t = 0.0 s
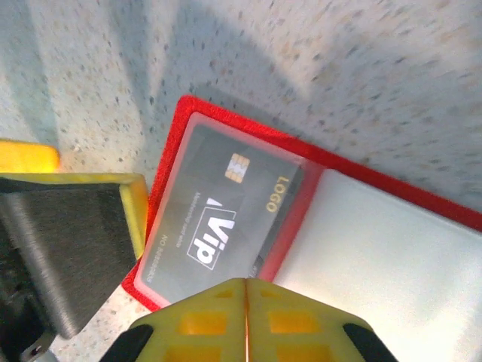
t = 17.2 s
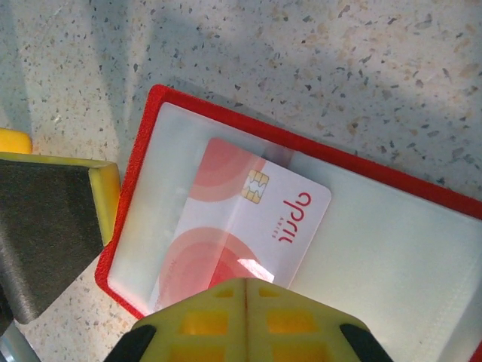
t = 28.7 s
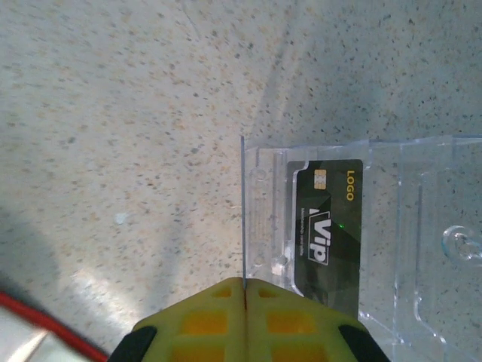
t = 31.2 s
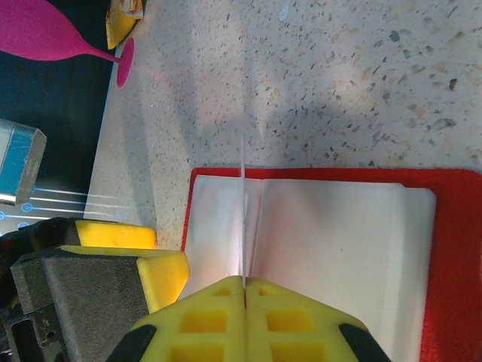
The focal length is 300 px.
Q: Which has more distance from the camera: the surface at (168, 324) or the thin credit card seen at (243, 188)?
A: the thin credit card seen at (243, 188)
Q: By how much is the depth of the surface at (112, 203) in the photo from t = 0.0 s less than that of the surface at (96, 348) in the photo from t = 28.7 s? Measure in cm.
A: 10.0 centimetres
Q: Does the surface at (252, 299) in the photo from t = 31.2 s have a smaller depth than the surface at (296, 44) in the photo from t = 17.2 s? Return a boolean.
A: true
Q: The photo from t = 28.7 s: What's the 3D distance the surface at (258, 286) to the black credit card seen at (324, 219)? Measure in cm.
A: 9.0 centimetres
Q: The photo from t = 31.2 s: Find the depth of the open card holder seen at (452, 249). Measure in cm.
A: 7.9 centimetres
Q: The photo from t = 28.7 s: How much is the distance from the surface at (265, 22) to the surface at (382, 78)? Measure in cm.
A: 9.5 centimetres
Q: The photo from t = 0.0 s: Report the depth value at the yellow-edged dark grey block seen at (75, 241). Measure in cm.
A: 9.9 centimetres
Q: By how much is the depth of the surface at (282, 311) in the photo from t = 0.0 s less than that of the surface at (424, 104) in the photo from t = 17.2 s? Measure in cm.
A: 2.4 centimetres
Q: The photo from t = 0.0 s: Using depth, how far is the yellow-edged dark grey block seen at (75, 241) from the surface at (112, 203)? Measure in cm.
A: 1.8 centimetres
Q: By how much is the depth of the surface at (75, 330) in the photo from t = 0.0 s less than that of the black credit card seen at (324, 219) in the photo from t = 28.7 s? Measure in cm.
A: 5.8 centimetres
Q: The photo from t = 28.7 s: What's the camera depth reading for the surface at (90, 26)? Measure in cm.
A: 20.1 centimetres
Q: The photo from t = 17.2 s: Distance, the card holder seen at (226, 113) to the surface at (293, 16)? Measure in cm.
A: 4.6 centimetres
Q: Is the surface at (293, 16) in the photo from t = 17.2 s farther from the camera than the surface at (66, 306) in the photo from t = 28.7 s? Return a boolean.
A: false
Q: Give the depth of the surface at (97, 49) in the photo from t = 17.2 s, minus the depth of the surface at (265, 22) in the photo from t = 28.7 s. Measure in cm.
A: -4.0 centimetres
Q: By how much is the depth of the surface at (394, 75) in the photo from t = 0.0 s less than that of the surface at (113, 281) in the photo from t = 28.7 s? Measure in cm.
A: 10.3 centimetres
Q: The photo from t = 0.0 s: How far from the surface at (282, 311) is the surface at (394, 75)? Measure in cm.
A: 9.1 centimetres
